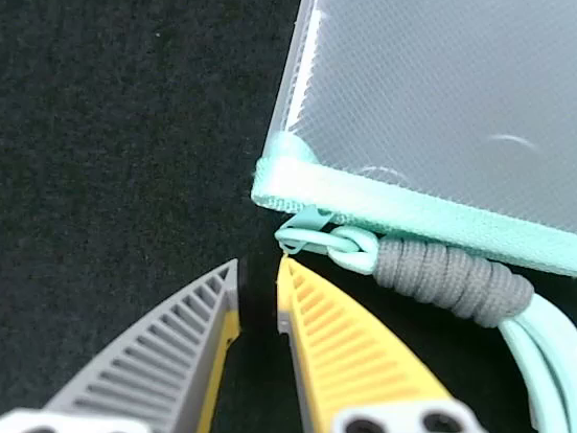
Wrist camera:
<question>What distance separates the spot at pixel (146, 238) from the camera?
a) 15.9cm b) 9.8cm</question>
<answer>a</answer>
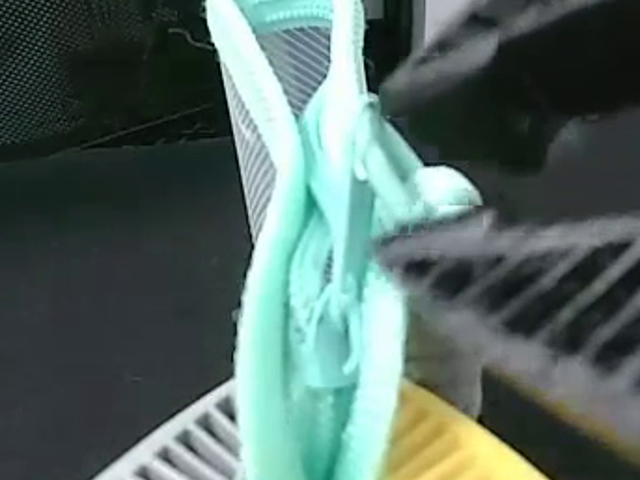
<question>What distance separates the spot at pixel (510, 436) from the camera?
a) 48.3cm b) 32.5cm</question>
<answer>b</answer>
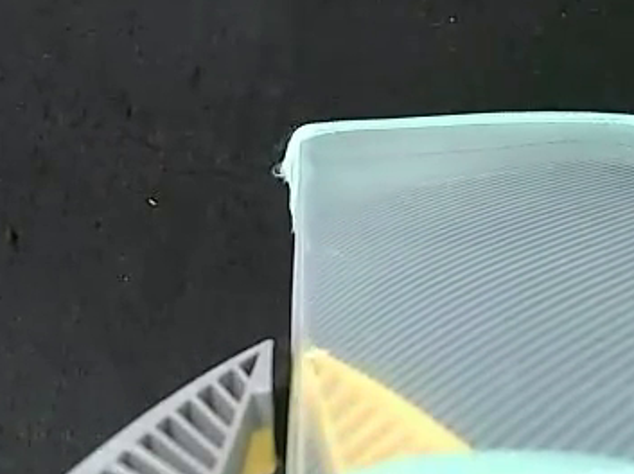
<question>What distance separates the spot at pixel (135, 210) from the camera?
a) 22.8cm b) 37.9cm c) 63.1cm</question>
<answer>a</answer>
